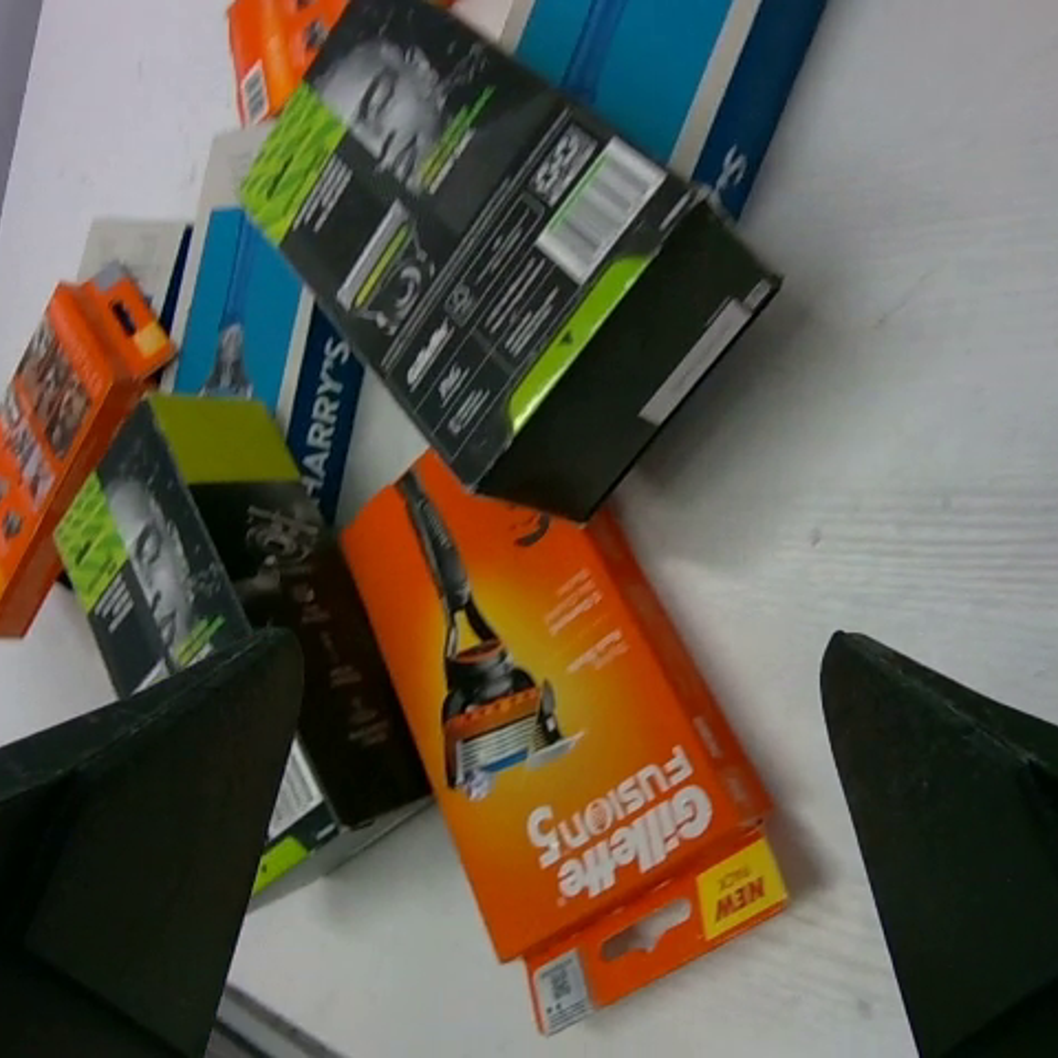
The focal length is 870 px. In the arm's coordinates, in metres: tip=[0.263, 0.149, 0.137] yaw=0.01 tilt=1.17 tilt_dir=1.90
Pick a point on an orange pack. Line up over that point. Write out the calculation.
Orange pack: at (98, 342)
Where the gripper would land: (821, 664)
Error right in the picture ≈ -0.343 m
Error up in the picture ≈ 0.166 m
Picture right, in the arm's axes = (cos(yaw), sin(yaw)) = (cos(0.01), sin(0.01)) = (1.000, 0.010)
Picture up, in the arm's axes = (-sin(yaw), cos(yaw)) = (-0.010, 1.000)
Move = error right × picture right + error up × picture up = -0.343 × (1.000, 0.010) + 0.166 × (-0.010, 1.000) = (-0.345, 0.163) m
Target = tip + move = (0.263, 0.149) + (-0.345, 0.163) = (-0.082, 0.312) m
Distance to move = √((-0.345)² + 0.163²) = 0.382 m
Lined up already (within 0.02 m)? 0.382 ≥ 0.02, so no
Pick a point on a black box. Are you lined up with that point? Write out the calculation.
Black box: at (197, 541)
Where the gripper would land: (821, 664)
Error right in the picture ≈ -0.196 m
Error up in the picture ≈ 0.045 m
Picture right, in the arm's axes = (cos(yaw), sin(yaw)) = (cos(0.01), sin(0.01)) = (1.000, 0.010)
Picture up, in the arm's axes = (-sin(yaw), cos(yaw)) = (-0.010, 1.000)
Move = error right × picture right + error up × picture up = -0.196 × (1.000, 0.010) + 0.045 × (-0.010, 1.000) = (-0.196, 0.043) m
Target = tip + move = (0.263, 0.149) + (-0.196, 0.043) = (0.067, 0.192) m
Distance to move = √((-0.196)² + 0.043²) = 0.201 m
Lined up (within 0.02 m)? 0.201 ≥ 0.02, so no
